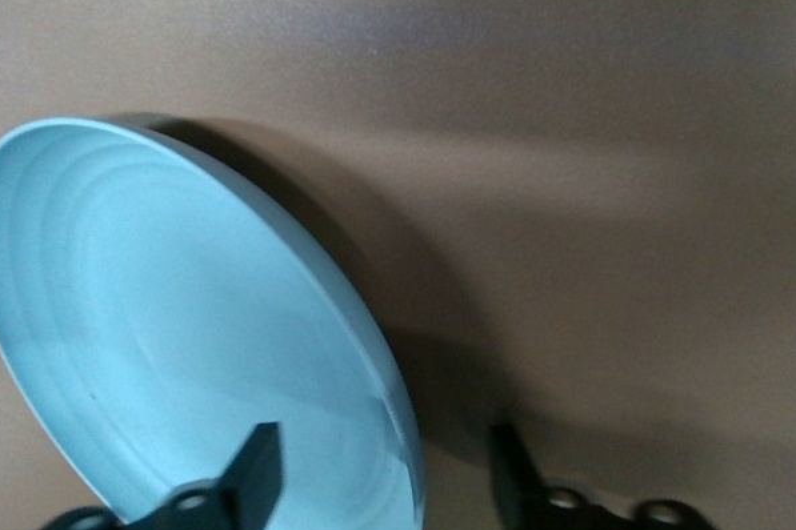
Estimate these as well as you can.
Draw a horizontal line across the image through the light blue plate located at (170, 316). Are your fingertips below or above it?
In the image, the fingertips are below the light blue plate located at (170, 316).

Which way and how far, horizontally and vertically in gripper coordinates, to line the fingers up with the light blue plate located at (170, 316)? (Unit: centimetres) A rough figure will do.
It's 9 centimetres left and 3 centimetres up in the gripper's frame.

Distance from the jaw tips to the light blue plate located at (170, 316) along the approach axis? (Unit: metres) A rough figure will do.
0.04 metres forward.

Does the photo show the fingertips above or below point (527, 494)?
In the photo, the fingertips are above point (527, 494).

